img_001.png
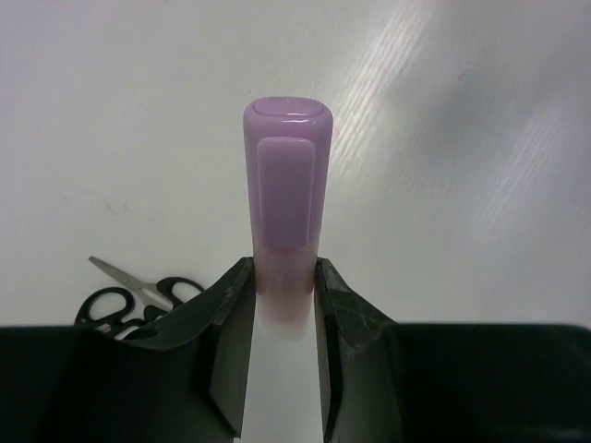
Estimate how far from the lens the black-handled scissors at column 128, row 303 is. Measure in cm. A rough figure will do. 31 cm
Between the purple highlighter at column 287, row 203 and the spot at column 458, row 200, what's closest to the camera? the purple highlighter at column 287, row 203
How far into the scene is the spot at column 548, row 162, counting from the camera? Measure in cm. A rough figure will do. 29 cm
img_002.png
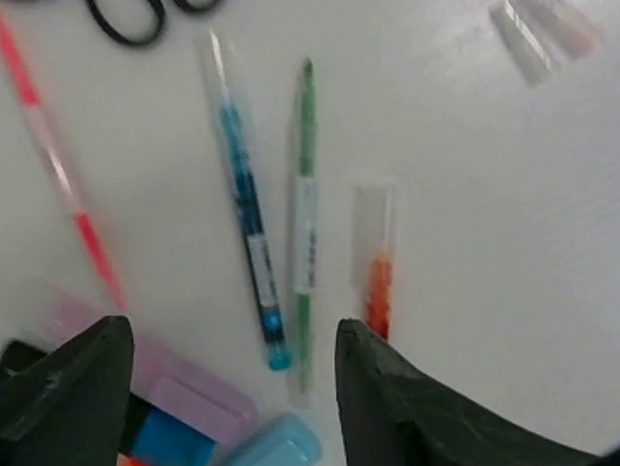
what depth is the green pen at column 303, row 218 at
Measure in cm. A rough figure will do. 27 cm
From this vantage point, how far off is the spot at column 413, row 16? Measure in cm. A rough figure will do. 26 cm
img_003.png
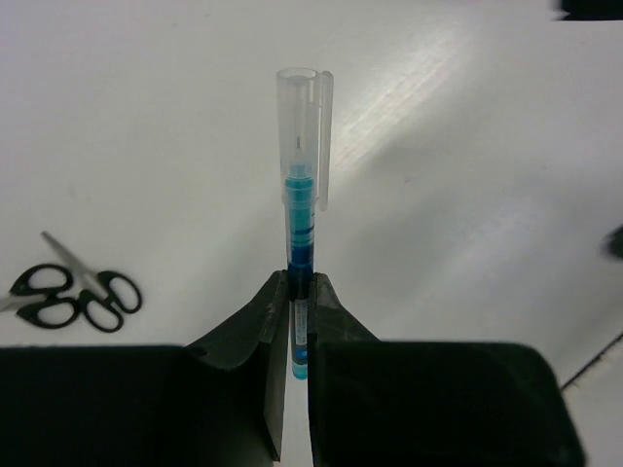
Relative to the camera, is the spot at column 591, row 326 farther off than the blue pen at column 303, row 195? yes
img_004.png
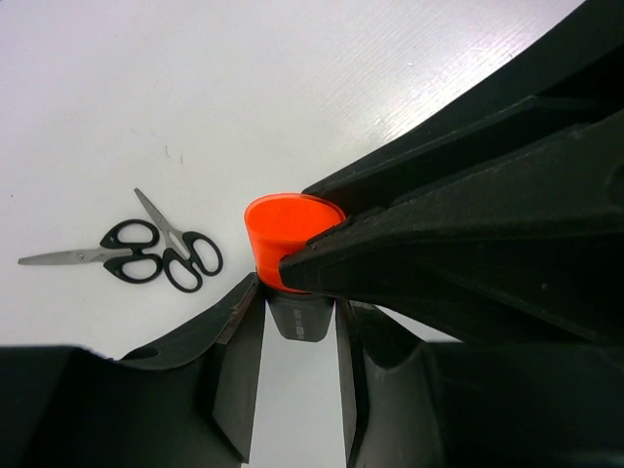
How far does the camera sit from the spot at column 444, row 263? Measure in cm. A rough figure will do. 8 cm
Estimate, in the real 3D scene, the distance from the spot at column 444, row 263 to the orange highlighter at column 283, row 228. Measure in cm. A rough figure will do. 4 cm
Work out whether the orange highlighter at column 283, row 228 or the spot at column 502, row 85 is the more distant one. the orange highlighter at column 283, row 228
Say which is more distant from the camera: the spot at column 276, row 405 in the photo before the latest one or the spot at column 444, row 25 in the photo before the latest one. the spot at column 444, row 25 in the photo before the latest one
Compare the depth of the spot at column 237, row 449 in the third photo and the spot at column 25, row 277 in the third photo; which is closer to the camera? the spot at column 237, row 449 in the third photo
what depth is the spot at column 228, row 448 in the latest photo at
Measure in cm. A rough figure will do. 9 cm
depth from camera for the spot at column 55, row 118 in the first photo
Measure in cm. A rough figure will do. 31 cm
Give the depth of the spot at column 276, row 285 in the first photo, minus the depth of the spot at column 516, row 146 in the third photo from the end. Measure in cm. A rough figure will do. -13 cm
